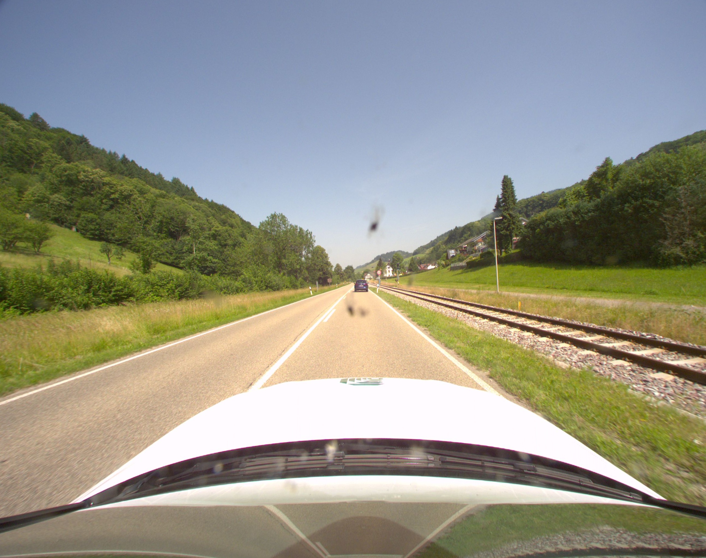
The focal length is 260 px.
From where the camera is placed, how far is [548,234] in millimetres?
43125

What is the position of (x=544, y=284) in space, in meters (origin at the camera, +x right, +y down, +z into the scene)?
(20.40, 0.71, 28.91)

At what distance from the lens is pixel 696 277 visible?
2131cm

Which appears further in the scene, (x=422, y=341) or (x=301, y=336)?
(x=301, y=336)

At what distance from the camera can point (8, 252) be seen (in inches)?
1974

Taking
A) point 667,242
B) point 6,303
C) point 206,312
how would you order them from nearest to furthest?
point 206,312, point 6,303, point 667,242

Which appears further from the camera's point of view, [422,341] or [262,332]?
[262,332]

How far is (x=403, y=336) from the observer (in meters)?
7.15

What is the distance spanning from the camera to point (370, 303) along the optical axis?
18.1 m

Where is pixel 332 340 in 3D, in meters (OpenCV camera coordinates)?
(-0.67, 1.65, 7.03)

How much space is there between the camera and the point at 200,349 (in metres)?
6.23

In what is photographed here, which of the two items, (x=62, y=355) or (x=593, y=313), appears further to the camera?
(x=593, y=313)

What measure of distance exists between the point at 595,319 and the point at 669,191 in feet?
100

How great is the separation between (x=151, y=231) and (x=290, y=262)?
31.1m

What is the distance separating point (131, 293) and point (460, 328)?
96.2 feet

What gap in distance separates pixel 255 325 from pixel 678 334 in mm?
12477

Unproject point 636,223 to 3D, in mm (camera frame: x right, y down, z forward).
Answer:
(30542, -5861, 28942)

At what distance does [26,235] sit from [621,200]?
9549 centimetres

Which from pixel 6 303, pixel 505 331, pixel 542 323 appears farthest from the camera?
pixel 6 303

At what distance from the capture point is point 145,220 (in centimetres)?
4078

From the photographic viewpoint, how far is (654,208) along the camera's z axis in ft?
91.5

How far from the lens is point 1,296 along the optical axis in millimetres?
18329

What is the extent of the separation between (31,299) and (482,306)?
31.1m
